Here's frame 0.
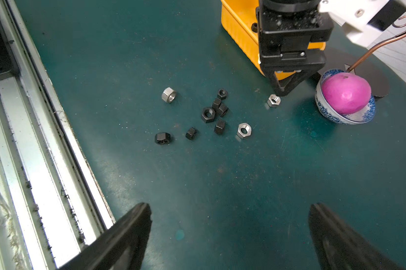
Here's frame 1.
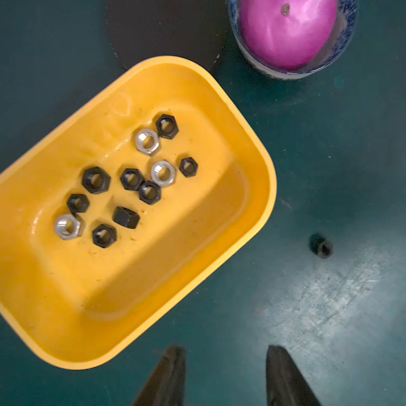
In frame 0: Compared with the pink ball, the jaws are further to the left in the image.
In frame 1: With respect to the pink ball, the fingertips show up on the left side of the frame.
